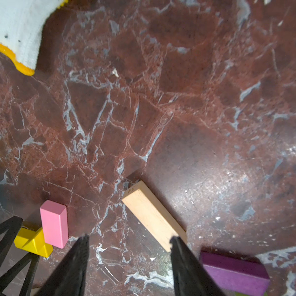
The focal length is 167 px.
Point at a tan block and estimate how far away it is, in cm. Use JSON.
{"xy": [153, 215], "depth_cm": 16.4}
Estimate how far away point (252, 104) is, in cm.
12.0
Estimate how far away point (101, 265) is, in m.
0.244
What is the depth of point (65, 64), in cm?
14.5
